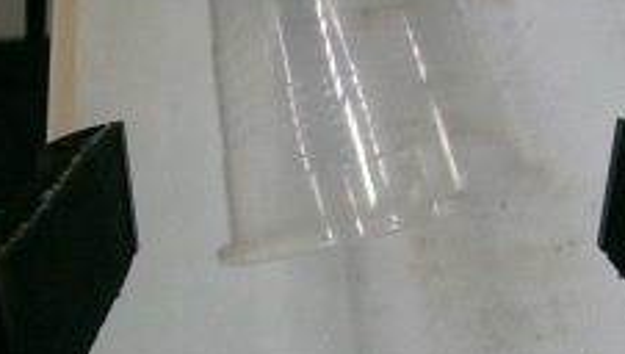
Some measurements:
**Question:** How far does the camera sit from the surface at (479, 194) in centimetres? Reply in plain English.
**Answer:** 26.0 cm or so.

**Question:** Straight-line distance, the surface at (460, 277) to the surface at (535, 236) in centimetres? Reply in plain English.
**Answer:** About 3.7 cm apart.

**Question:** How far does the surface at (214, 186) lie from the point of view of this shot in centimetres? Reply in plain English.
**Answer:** The depth is 26.0 cm.

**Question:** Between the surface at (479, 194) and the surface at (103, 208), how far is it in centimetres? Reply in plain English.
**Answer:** Estimated: 19.9 cm.

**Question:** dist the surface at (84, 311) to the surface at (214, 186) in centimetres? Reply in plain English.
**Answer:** Best guess: 17.8 cm.

